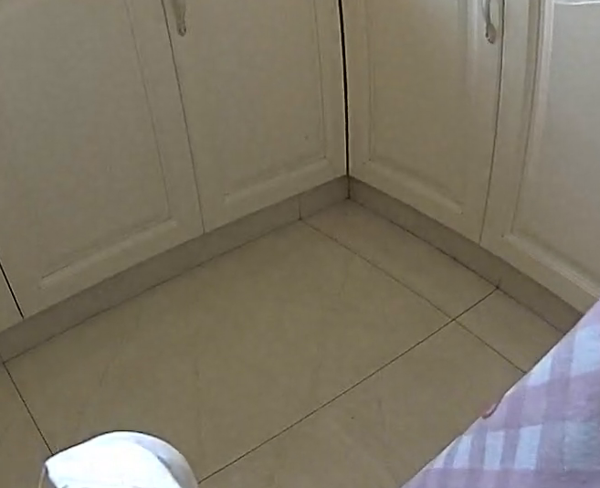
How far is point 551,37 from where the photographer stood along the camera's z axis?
0.87m

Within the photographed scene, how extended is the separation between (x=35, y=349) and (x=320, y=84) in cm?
85.4

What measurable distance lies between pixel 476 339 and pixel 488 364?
6.8 cm

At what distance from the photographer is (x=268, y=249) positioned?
1308mm

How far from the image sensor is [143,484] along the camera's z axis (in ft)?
0.36

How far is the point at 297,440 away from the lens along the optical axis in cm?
86.7

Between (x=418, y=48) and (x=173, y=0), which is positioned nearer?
(x=173, y=0)

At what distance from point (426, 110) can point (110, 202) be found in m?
0.68

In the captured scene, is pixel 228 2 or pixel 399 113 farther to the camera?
pixel 399 113

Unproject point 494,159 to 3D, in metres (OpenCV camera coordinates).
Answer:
(0.393, -0.185, 1.084)

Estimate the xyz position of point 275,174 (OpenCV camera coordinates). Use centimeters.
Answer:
(-5.1, -16.1, 129.7)

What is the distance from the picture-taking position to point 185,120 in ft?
3.52

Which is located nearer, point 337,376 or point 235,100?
point 337,376

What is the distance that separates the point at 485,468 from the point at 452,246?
1.14 meters

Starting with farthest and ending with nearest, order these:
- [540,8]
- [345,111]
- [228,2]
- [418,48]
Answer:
[345,111], [418,48], [228,2], [540,8]

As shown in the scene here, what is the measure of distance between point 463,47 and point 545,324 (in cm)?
56.8

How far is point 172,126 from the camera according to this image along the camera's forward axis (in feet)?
3.47

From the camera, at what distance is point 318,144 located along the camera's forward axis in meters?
1.35

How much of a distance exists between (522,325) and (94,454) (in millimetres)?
1116

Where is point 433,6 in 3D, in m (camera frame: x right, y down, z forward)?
(0.284, -0.478, 1.034)

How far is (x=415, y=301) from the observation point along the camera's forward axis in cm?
116.5

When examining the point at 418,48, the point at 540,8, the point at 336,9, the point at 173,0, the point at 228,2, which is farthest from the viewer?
the point at 336,9

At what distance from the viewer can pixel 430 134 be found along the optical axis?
1.20 m
